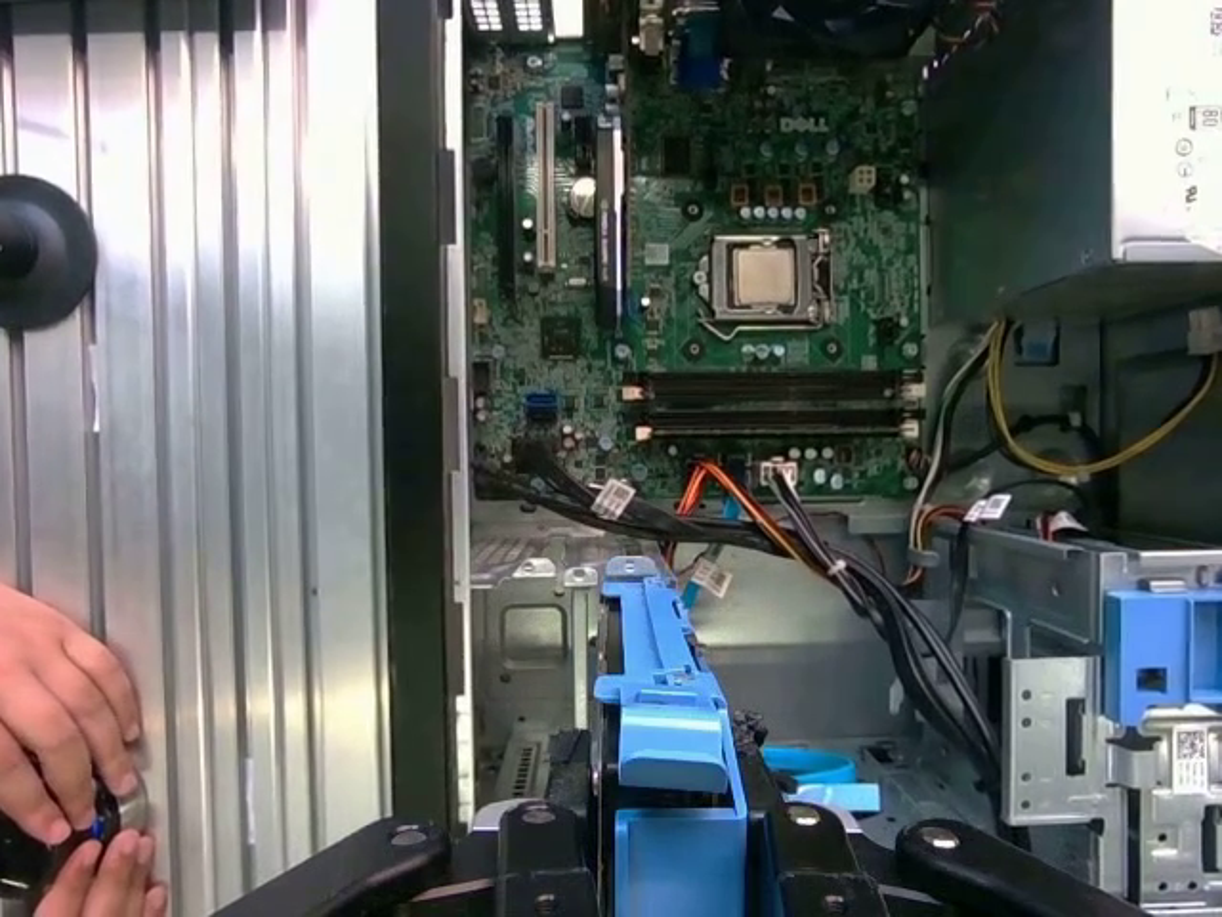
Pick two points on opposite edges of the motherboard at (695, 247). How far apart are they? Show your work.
True size ~ 19.9 cm
Endpoints: (695, 86), (695, 457)
Apparent size = 457 - 86 = 371 px
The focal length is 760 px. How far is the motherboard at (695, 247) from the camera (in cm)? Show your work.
Distance from the camera = focal length * true size / apparent size = 760 * 19.9 / 371 = 40.8 cm
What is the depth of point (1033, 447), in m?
0.421
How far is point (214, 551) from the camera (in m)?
0.418
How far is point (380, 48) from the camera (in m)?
0.245
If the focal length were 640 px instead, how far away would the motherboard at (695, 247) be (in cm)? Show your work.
Distance from the camera = focal length * true size / apparent size = 640 * 19.9 / 371 = 34.3 cm
